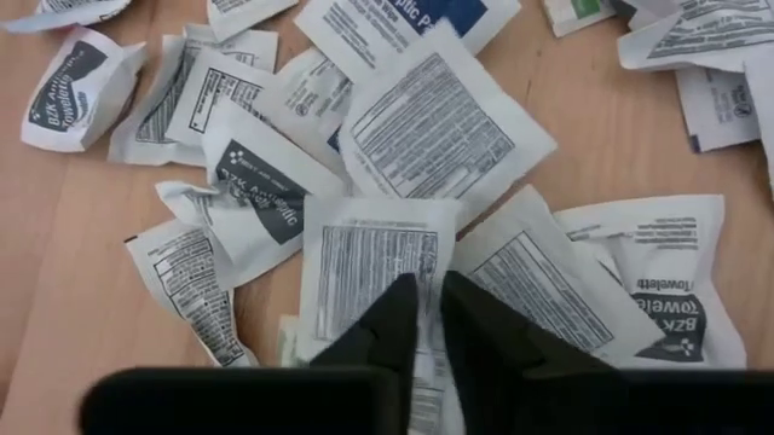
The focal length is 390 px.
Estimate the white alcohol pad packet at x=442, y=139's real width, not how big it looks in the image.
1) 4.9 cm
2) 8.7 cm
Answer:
1
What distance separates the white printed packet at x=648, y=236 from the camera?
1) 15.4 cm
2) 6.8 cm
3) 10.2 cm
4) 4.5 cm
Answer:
3
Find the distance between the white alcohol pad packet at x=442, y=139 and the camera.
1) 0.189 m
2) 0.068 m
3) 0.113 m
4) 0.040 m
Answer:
3
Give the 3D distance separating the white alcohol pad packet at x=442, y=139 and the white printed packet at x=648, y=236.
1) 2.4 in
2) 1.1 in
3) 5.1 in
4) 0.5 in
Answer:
1
